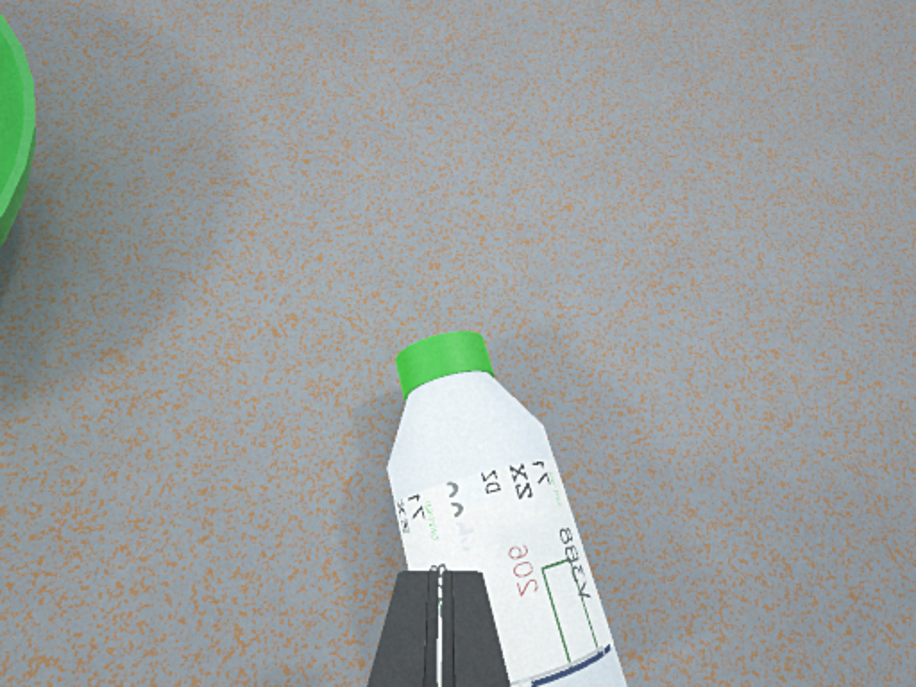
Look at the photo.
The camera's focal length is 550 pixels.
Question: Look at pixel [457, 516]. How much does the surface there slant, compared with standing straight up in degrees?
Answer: 64

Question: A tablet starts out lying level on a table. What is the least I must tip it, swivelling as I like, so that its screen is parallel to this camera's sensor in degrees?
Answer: 23

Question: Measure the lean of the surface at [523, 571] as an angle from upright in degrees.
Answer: 87

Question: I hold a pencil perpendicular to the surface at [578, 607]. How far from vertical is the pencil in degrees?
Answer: 33

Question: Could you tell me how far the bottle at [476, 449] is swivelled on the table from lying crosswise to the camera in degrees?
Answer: 75

